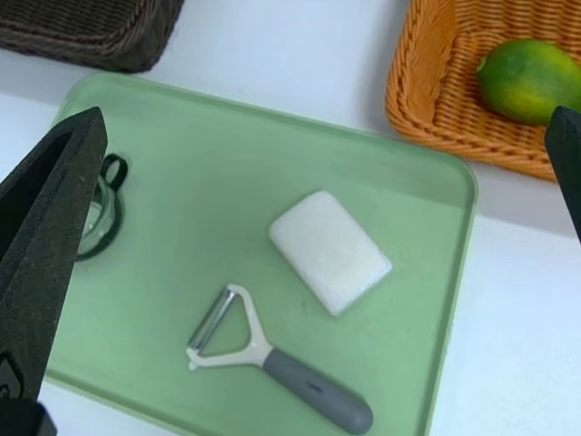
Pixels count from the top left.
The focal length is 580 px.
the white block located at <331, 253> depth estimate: 44.1 centimeters
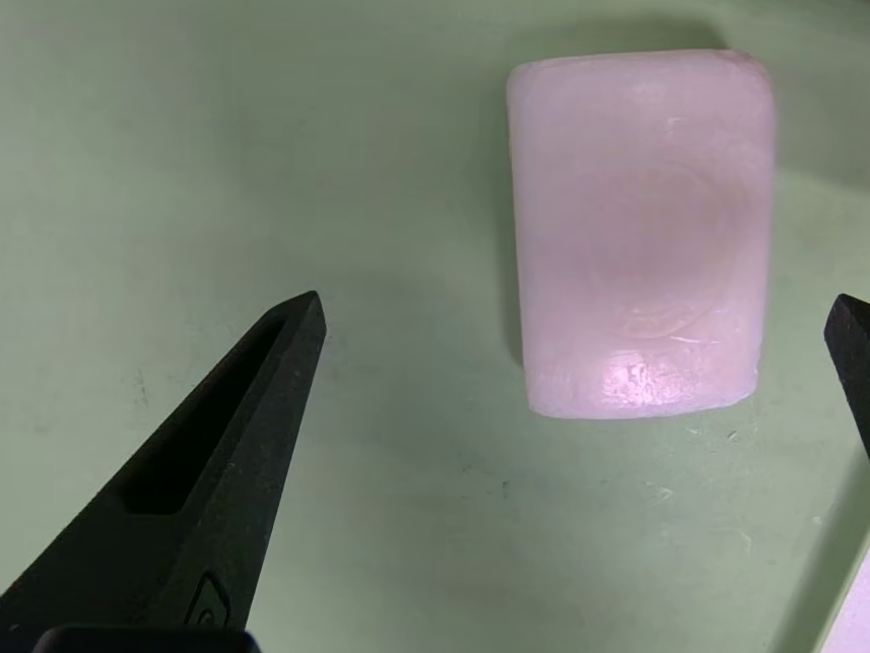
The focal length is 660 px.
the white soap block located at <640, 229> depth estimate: 15.1 centimeters
